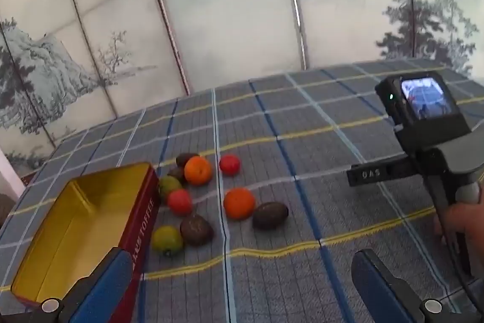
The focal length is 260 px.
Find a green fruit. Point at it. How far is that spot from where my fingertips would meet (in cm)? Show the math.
Where the fingertips would meet: at (240, 240), depth ≈ 13.1 cm
Green fruit: at (165, 241), depth ≈ 27.0 cm
Forward = object depth − fingertip depth = 27.0 − 13.1 = 13.9 cm
Right of the fingertips ≈ -8.2 cm
Down from the fingertips ≈ 4.0 cm
Distance = √(forward² + right² + down²) = √(13.9² + (-8.2)² + 4.0²) = 16.6 cm
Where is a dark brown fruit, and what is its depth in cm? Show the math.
Location: (271, 214)
Edges: (252, 216), (288, 216)
Apparent size = 288 − 252 = 36 px
Actual size ≈ 3.9 cm
Depth = focal length × actual size ÷ apparent size = 260 × 3.9 ÷ 36 = 28.2 cm
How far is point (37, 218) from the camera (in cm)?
40.2
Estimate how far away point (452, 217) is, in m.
0.176
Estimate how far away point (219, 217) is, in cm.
31.7
